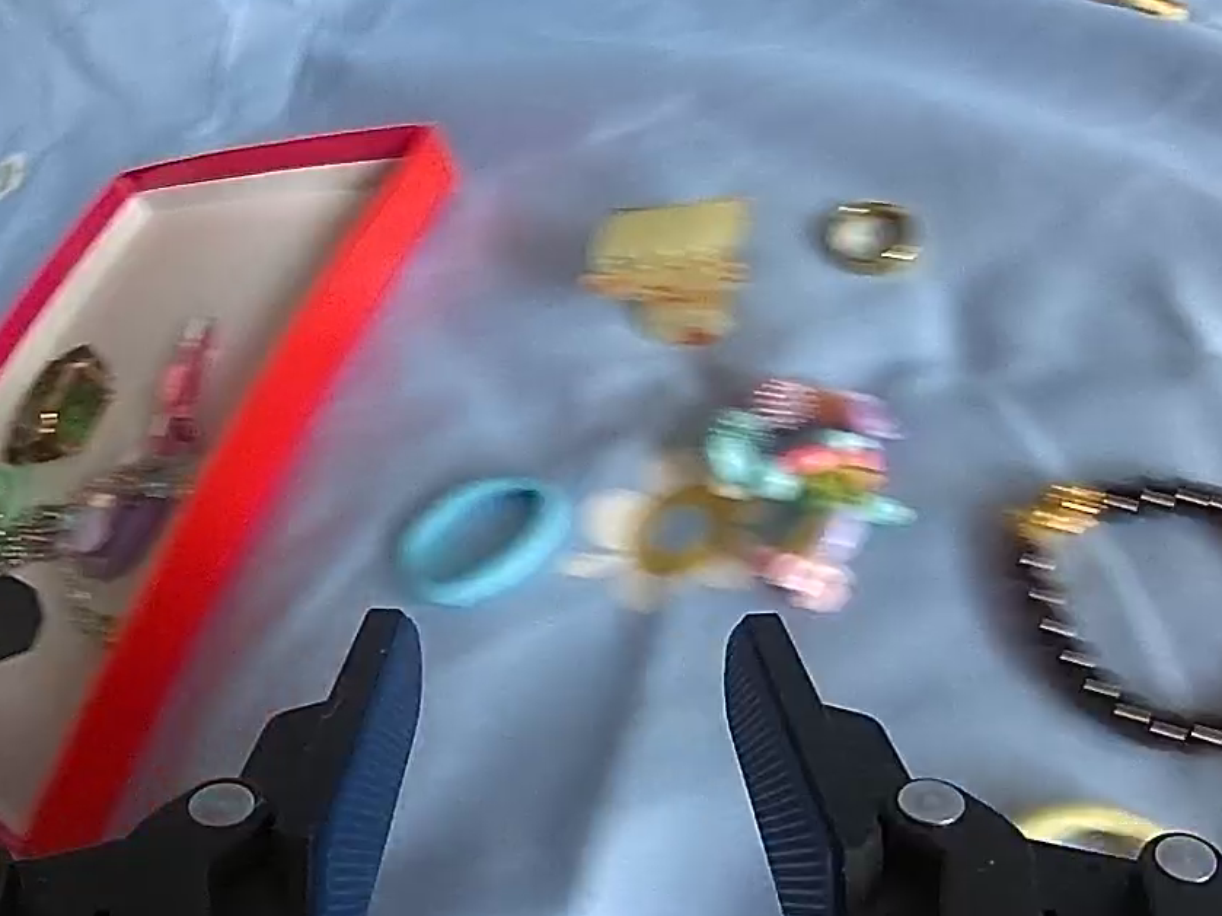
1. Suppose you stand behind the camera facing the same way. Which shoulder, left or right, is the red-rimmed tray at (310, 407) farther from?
right
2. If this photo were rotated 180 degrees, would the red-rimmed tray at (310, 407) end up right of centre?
yes
